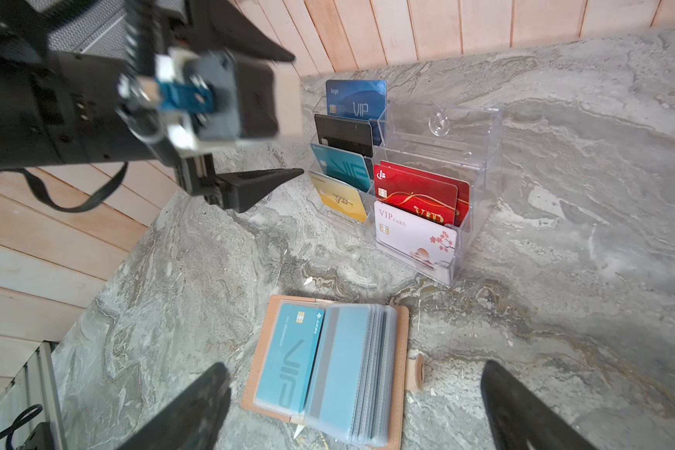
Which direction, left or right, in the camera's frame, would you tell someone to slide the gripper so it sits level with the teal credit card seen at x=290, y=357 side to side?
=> Left.
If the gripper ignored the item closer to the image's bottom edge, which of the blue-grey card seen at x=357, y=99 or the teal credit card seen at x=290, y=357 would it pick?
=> The blue-grey card.
